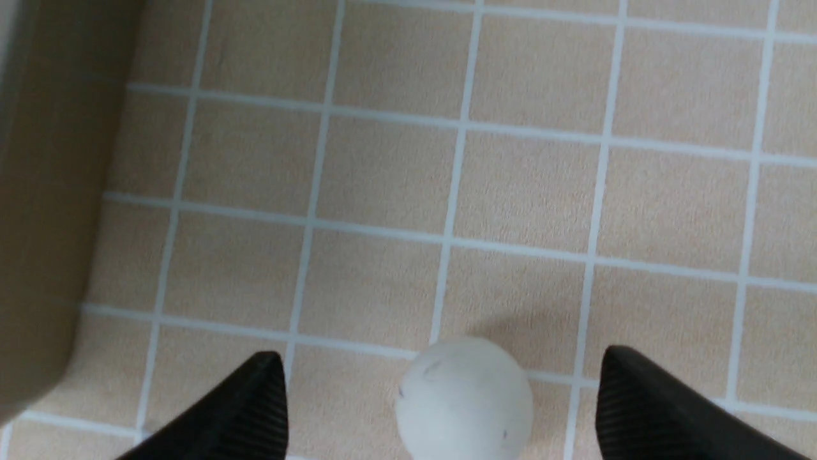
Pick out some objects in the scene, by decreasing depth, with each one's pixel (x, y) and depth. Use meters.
1. brown cardboard box: [64, 64]; 0.157 m
2. white round object: [463, 398]; 0.153 m

